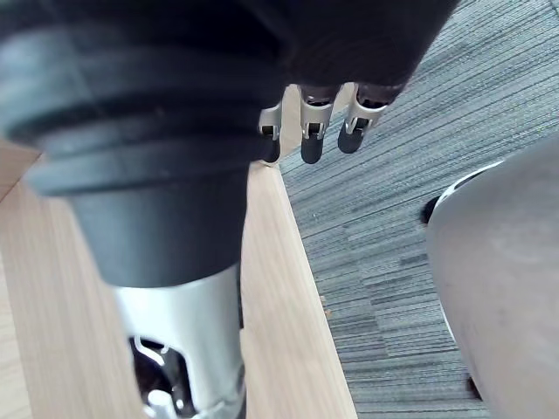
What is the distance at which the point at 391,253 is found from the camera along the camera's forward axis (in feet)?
1.872

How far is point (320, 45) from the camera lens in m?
0.064

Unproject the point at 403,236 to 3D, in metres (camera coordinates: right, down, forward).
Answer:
(0.280, 0.036, 0.559)

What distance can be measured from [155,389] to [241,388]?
2.5cm

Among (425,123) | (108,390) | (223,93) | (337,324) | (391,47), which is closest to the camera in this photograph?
(223,93)

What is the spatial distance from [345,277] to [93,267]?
1.639 ft

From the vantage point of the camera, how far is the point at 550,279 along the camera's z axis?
0.113 metres

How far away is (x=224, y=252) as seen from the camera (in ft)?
0.213

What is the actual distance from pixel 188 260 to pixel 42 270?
1.654 feet

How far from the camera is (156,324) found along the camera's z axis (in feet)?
0.210

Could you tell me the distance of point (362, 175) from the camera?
0.599 m

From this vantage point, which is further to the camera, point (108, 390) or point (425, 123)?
point (425, 123)

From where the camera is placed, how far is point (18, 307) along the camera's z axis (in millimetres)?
457

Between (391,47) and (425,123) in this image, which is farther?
(425,123)

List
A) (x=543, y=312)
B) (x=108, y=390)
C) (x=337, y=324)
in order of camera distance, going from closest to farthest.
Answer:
(x=543, y=312)
(x=108, y=390)
(x=337, y=324)

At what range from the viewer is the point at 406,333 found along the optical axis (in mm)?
557

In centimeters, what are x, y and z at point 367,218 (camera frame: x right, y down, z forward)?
(21.7, -0.4, 59.6)

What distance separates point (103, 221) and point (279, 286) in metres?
0.606

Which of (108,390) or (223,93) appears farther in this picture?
(108,390)

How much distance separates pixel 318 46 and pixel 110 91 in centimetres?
4.8

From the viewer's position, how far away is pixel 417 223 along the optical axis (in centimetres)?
54.5

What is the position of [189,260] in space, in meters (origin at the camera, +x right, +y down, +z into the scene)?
(-0.019, 0.009, 0.061)

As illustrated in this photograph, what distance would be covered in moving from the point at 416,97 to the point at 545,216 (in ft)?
1.719
